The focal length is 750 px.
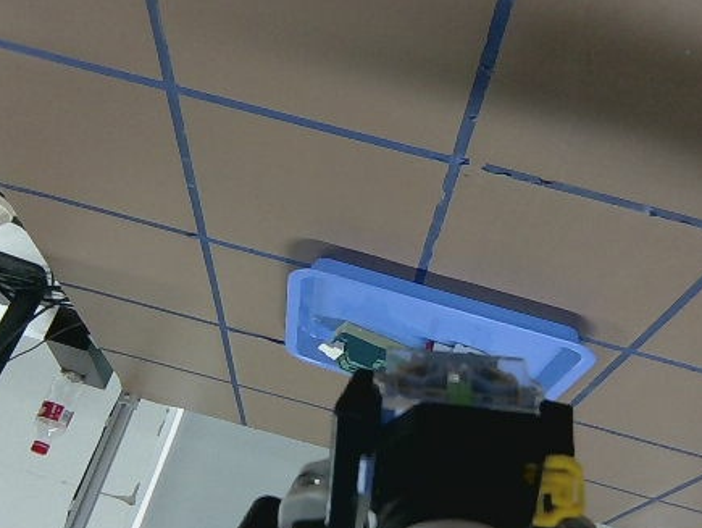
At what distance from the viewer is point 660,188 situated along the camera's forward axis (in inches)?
22.21

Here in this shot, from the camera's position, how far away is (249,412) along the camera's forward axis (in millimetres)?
1351

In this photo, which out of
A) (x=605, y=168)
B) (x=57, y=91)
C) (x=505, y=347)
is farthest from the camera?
(x=505, y=347)

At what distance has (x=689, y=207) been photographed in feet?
1.881

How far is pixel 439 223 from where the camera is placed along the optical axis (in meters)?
0.680

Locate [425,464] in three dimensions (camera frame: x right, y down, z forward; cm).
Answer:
(1.5, 4.1, 15.2)

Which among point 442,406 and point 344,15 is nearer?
point 442,406

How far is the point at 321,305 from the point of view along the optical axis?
0.890 metres

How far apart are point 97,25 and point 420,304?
0.401 meters

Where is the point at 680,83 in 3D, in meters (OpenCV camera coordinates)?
(0.208, -0.114, 0.475)

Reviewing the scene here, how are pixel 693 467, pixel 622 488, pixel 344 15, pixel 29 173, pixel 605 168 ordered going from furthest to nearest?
pixel 622 488 > pixel 693 467 > pixel 29 173 > pixel 605 168 > pixel 344 15

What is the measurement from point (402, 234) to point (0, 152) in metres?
0.416

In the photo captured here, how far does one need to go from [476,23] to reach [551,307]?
0.364 metres

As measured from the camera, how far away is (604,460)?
109.8cm

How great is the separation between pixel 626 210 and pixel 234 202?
363 mm

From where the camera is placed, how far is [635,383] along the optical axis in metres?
0.858

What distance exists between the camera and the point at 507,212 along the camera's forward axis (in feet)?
2.097

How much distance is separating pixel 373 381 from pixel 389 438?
0.014 metres

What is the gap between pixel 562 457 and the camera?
15.7 cm

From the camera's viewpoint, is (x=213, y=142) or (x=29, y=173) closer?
(x=213, y=142)

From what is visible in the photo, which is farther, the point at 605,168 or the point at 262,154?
the point at 262,154

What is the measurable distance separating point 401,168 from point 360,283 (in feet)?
0.585

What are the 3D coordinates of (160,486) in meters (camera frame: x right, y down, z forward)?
(-0.563, 0.659, 2.207)
